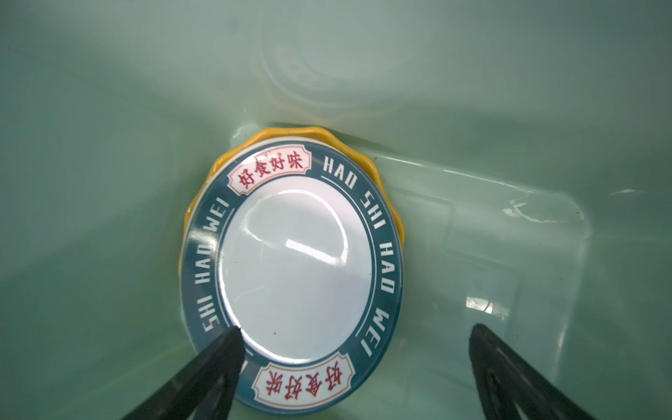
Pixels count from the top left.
Prompt: what is the distance from camera to pixel (x=249, y=321) minus the distance to pixel (x=399, y=256)
Give it in m.
Response: 0.04

Prompt: Checking: how far is pixel (x=264, y=286) from my camera right now in m?
Response: 0.19

Prompt: How far does pixel (x=430, y=295) lie from the point of view of this shot in m?
Response: 0.18

Prompt: What depth does the camera see pixel (x=293, y=208) at in m?
Response: 0.19

Prompt: Is pixel (x=272, y=367) out past 0.13 m from the camera? True or false?
Response: True.

